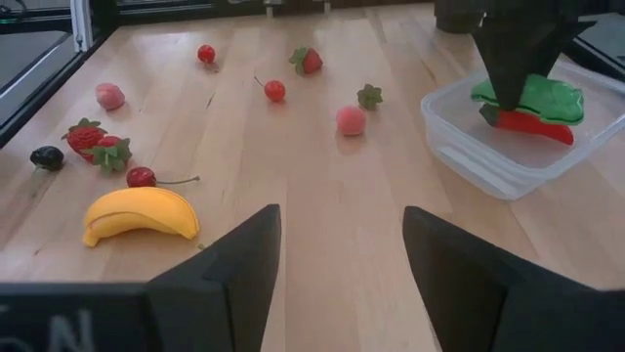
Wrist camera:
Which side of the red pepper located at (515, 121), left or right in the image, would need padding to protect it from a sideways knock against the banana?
left
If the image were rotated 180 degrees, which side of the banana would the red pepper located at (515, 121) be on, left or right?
left
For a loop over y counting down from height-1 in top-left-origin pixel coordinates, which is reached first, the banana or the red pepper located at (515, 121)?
the banana
